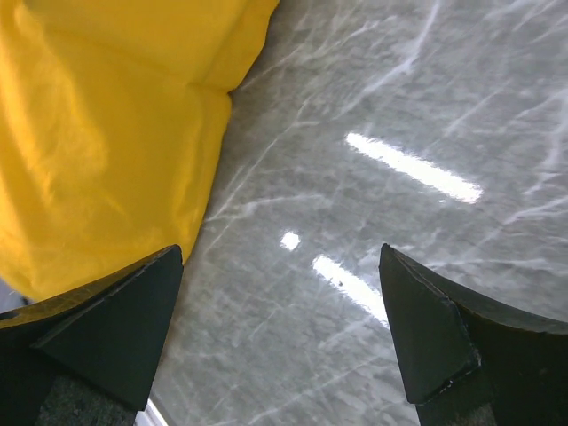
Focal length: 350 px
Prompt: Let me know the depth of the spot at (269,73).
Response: 360 mm

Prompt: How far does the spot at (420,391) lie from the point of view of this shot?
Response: 102 mm

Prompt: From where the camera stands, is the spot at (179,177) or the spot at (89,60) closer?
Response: The spot at (89,60)

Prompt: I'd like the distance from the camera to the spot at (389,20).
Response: 296 mm

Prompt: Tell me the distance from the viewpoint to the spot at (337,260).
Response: 304 mm

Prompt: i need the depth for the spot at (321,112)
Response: 324 mm

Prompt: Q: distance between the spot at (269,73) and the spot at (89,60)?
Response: 164 mm

